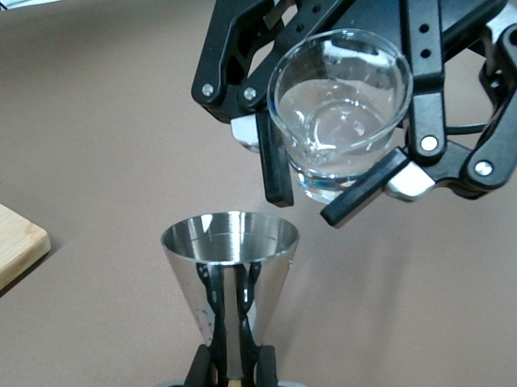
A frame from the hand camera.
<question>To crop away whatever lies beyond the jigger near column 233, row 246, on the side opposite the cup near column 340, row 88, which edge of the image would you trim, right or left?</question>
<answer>left</answer>
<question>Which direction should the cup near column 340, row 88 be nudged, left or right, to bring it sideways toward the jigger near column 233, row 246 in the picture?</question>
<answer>left</answer>
